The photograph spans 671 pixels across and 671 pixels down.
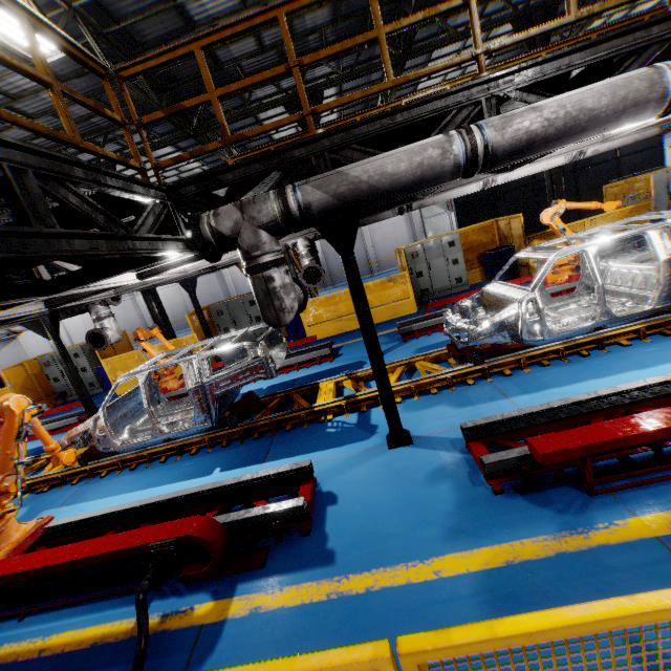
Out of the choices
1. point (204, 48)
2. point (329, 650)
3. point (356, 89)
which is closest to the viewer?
point (329, 650)

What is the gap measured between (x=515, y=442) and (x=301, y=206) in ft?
12.0

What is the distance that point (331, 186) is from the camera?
3.54m

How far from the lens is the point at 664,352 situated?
5137 millimetres

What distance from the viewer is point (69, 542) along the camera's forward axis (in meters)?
4.77

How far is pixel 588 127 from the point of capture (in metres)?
3.37

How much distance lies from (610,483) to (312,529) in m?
3.10

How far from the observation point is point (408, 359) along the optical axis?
23.9 ft

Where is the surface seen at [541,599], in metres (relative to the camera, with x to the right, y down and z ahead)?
(1.56, 2.00, 2.54)

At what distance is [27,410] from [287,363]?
5.53 metres

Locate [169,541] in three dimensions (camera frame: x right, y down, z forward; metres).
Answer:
(-1.70, 2.11, 3.44)

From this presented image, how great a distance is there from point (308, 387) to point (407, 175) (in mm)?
5037

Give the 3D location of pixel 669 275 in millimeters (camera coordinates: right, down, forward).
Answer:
(5206, -940, 5230)

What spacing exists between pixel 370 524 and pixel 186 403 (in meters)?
5.94

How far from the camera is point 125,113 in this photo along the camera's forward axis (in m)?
11.4

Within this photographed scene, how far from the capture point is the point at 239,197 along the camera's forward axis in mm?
5801

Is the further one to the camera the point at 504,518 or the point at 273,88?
the point at 273,88

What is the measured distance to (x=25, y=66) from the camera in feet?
8.80

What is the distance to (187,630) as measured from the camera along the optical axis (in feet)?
10.2

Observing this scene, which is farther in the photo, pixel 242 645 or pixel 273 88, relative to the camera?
pixel 273 88

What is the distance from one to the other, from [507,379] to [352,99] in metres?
4.81

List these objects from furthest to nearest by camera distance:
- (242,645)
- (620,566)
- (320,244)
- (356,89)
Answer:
(320,244)
(356,89)
(242,645)
(620,566)

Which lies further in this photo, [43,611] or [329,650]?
[43,611]
